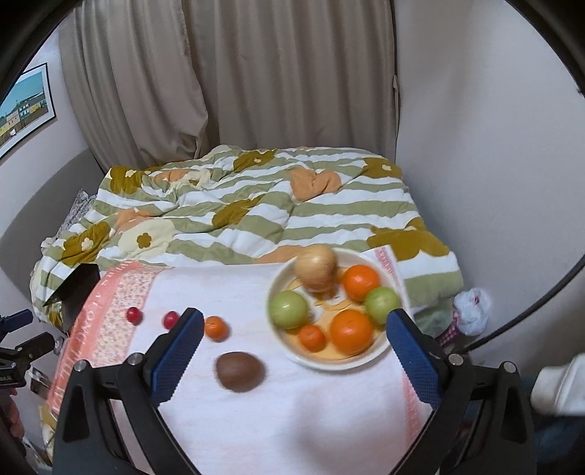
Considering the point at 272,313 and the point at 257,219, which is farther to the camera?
the point at 257,219

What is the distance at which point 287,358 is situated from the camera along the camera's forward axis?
28.8 cm

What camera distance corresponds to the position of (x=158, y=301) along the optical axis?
36.5 centimetres

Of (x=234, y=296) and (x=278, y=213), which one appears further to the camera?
(x=278, y=213)

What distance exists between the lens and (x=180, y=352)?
3.10 inches

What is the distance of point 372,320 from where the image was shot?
0.895 ft

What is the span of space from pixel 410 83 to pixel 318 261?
1.114m

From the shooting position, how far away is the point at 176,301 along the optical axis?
1.193ft

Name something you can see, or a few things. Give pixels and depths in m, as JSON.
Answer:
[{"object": "yellow apple", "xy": [316, 269], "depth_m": 0.307}, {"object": "brown kiwi", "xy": [240, 371], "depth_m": 0.245}, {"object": "white bag", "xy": [472, 305], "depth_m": 0.541}, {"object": "cream bowl", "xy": [289, 351], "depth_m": 0.262}]

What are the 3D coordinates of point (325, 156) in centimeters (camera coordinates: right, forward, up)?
(17.0, 109.9, 48.5)

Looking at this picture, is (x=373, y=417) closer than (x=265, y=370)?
Yes

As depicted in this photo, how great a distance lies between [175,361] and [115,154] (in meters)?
1.803

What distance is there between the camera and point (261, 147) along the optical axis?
1348mm

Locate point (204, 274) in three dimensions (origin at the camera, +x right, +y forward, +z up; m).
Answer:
(-0.170, 0.408, -0.048)

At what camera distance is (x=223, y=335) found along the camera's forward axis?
12.03 inches

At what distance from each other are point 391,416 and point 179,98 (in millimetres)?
1511

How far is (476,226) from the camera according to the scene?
0.581 metres

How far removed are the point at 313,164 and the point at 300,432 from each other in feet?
3.435
